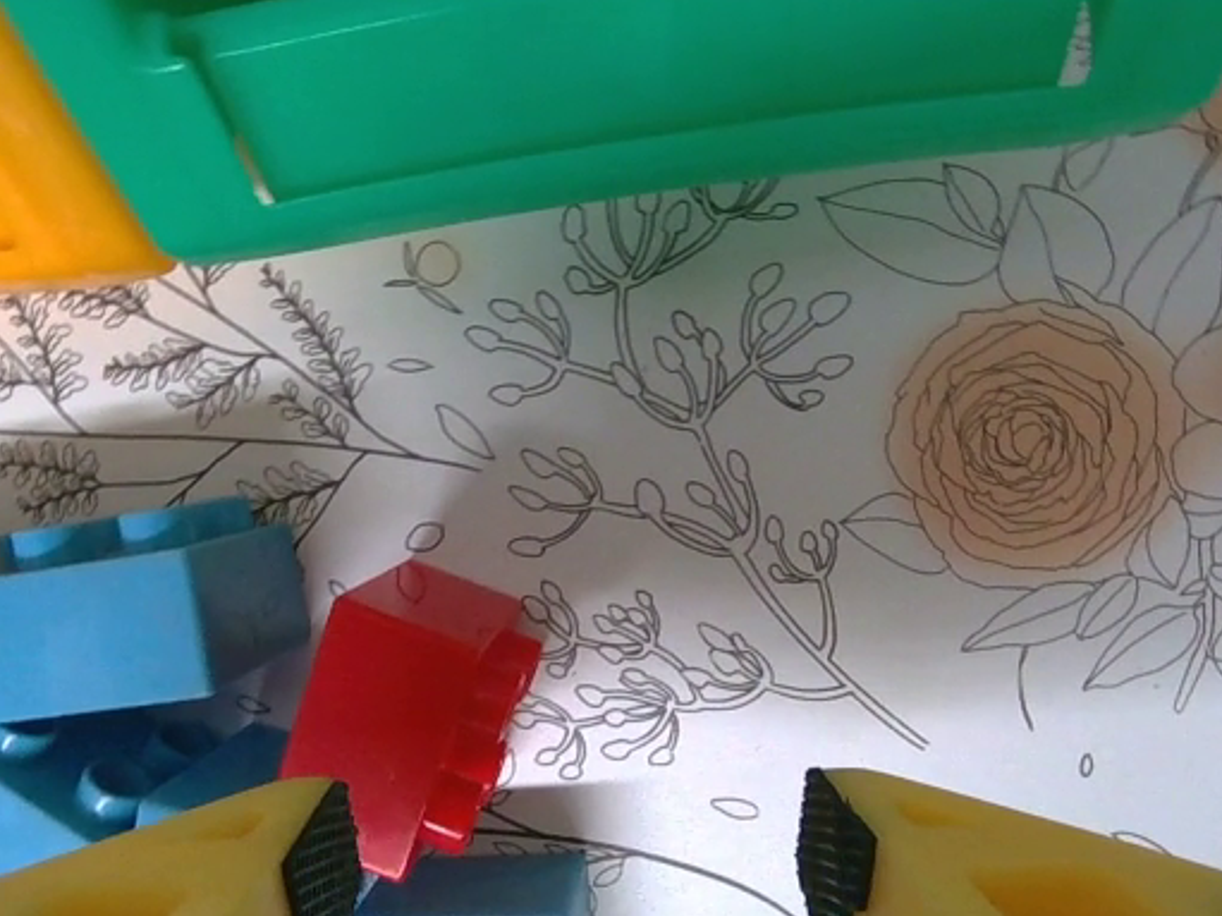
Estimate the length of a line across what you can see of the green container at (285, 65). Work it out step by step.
True span ≈ 12.4 cm
Opposite edges: (49, 74), (1220, 74)
Span in the image = 1220 - 49 = 1171 px
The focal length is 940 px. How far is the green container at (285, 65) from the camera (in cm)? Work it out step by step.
Depth = focal length × true span / span in the image = 940 × 12.4 / 1171 = 10.0 cm
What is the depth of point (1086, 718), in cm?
13.1
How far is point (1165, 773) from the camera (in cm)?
13.0
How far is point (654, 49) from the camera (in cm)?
9.6
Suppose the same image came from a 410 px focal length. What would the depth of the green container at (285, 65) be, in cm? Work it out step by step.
Depth = focal length × true span / span in the image = 410 × 12.4 / 1171 = 4.3 cm
